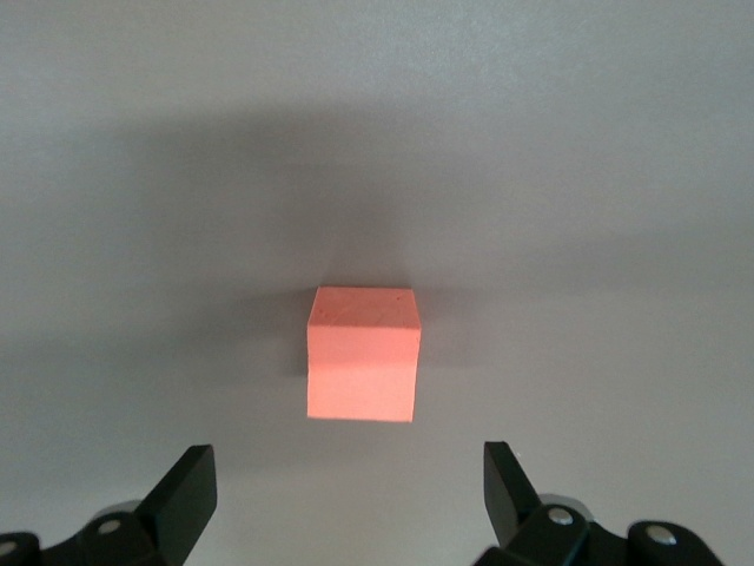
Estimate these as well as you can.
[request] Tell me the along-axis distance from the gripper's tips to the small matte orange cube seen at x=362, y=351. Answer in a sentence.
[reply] Ignoring sideways offset, the small matte orange cube seen at x=362, y=351 is ahead of the fingertips along the gripper's pointing direction by 91 mm.
